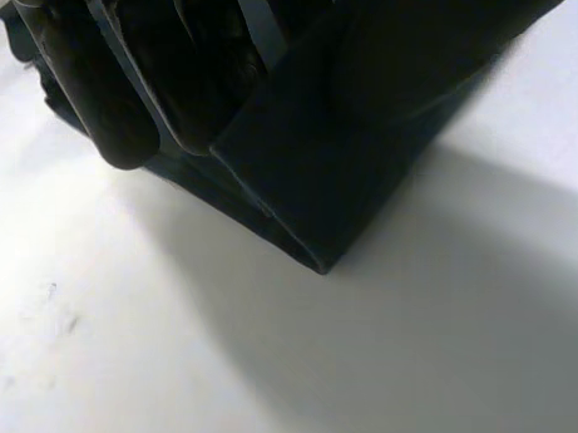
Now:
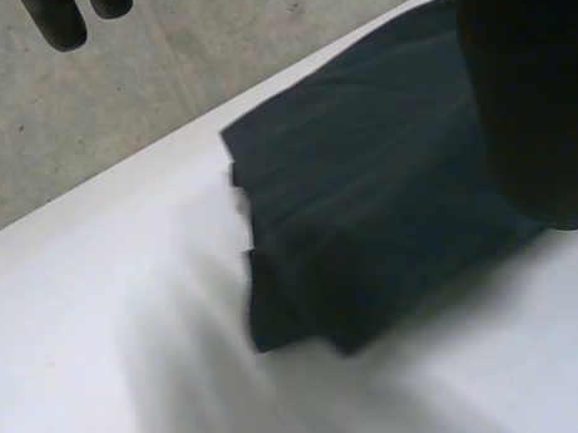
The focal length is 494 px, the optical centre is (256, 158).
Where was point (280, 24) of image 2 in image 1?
out of view
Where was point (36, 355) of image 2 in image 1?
out of view
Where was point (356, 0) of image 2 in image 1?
out of view
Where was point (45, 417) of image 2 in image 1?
[3, 156]
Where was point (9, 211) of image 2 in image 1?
out of view
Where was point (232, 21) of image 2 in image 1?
out of view
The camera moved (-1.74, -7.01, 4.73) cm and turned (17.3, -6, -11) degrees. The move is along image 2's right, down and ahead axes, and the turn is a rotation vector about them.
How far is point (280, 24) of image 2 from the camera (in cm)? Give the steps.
Match in image 1: out of view, so can't triangulate
Estimated depth ~ 73.9 cm
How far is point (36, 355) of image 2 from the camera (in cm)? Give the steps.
Match in image 1: out of view, so can't triangulate
Estimated depth ~ 30.3 cm
